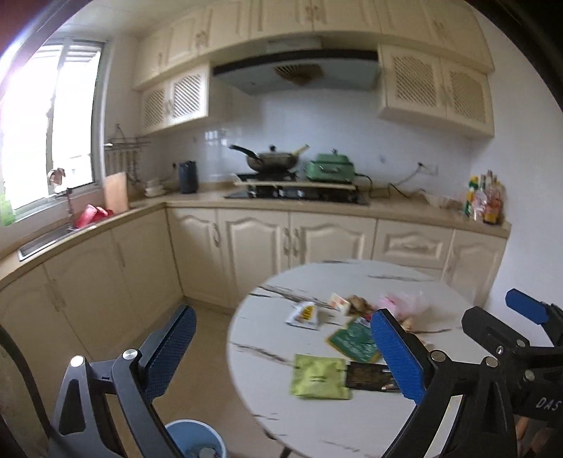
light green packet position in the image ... x=318, y=376
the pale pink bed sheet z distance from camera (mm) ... Not in view
